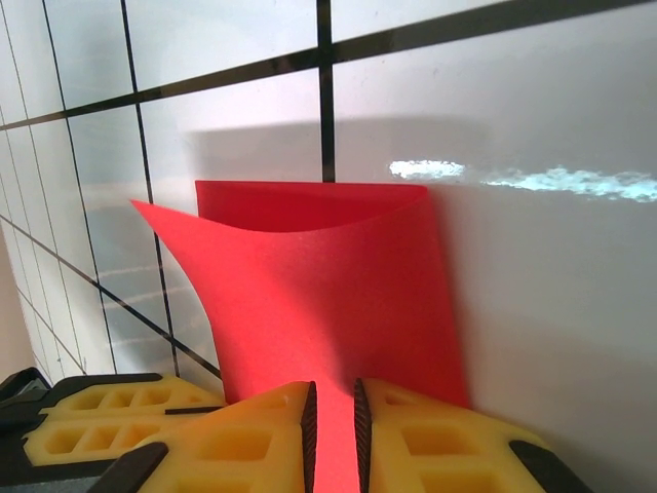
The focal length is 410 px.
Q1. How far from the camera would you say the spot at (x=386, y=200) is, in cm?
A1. 7.9 cm

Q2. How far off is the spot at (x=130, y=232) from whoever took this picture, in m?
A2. 0.185 m

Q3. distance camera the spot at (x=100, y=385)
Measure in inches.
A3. 6.1 in

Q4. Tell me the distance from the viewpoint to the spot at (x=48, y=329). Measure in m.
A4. 0.429 m

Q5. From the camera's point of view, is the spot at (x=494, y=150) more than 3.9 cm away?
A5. Yes

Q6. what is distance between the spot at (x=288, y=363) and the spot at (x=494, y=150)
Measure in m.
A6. 0.077 m

